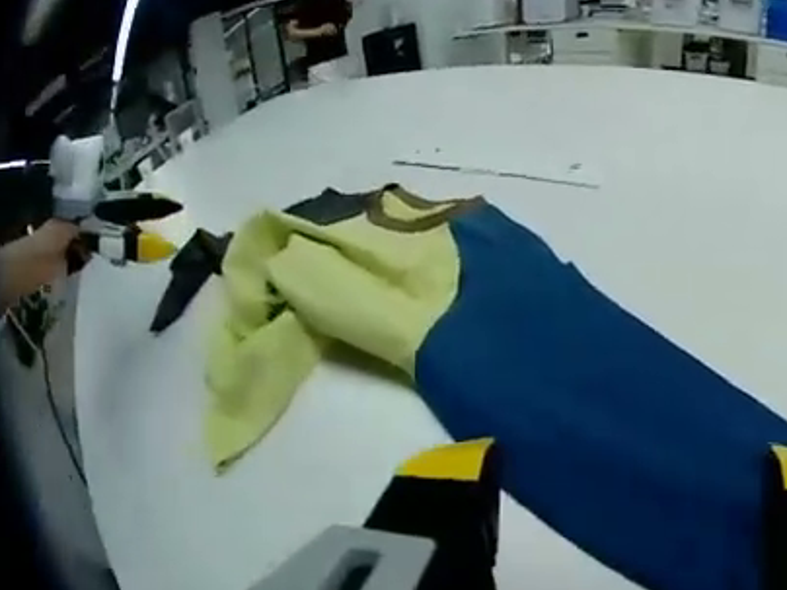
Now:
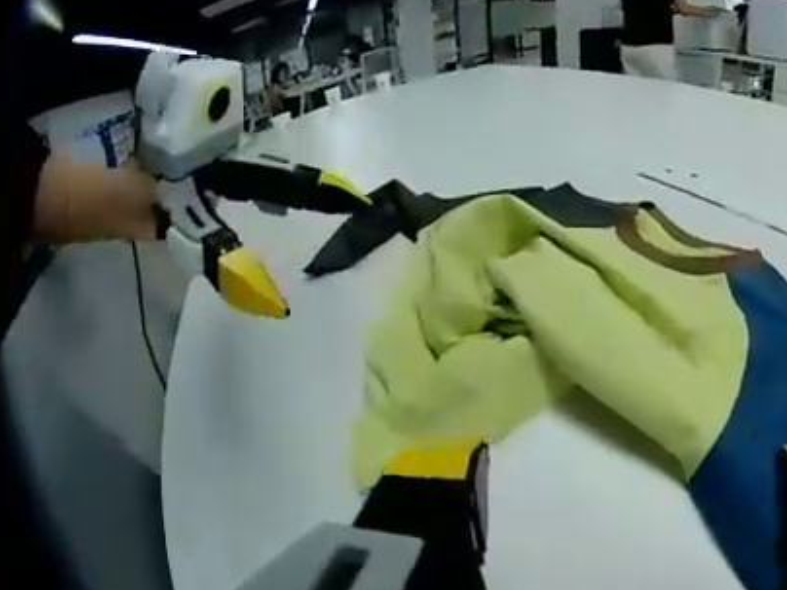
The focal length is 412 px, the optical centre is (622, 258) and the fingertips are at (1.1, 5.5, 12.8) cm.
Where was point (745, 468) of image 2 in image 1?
[451, 361]
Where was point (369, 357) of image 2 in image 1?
[205, 371]
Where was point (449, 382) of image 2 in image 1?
[244, 362]
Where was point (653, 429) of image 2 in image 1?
[381, 350]
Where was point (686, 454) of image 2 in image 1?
[404, 362]
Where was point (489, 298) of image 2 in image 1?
[264, 291]
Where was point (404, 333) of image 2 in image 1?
[222, 344]
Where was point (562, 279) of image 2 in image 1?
[307, 260]
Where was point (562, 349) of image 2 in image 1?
[311, 311]
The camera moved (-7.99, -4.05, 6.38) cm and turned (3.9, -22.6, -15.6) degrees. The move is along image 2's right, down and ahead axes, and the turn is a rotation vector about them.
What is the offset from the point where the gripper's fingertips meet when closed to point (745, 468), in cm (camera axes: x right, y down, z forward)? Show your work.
Same point in image 1: (451, 361)
Lens distortion: too large to triangulate
Depth by eye ≈ 16.7 cm
Right of the camera ≈ 5.7 cm
Down from the camera ≈ 9.7 cm
Offset = (right, down, depth) − fingertips = (5.7, 9.7, 16.7) − (1.1, 5.5, 12.8) = (4.6, 4.2, 3.9) cm
Between the fingers? no
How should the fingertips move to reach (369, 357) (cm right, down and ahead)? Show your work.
Same point in image 1: (205, 371)
Lens distortion: too large to triangulate
Depth by eye ≈ 23.3 cm
Right of the camera ≈ -17.1 cm
Down from the camera ≈ 6.6 cm
Offset = (right, down, depth) − fingertips = (-17.1, 6.6, 23.3) − (1.1, 5.5, 12.8) = (-18.2, 1.1, 10.5) cm
Between the fingers? no
